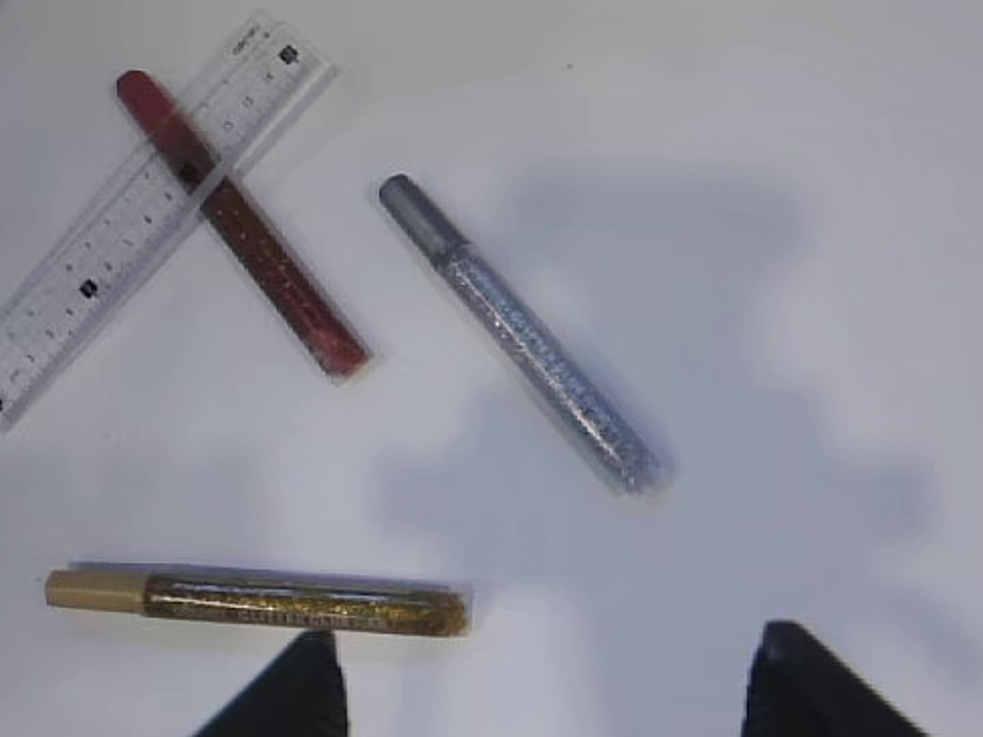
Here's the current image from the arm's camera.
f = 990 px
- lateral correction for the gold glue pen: Left
